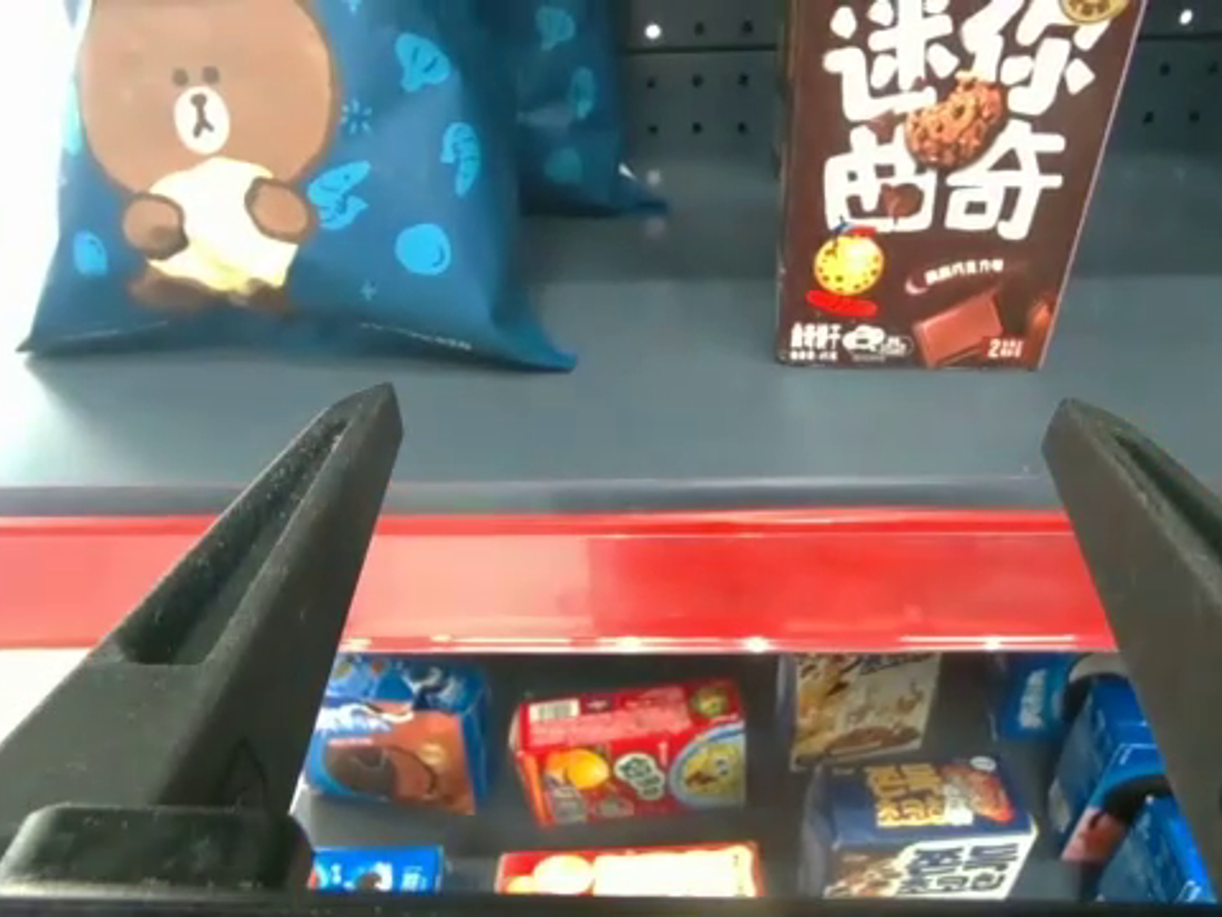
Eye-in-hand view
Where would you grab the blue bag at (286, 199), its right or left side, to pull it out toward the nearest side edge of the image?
Left.
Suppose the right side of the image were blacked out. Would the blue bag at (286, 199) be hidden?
No.
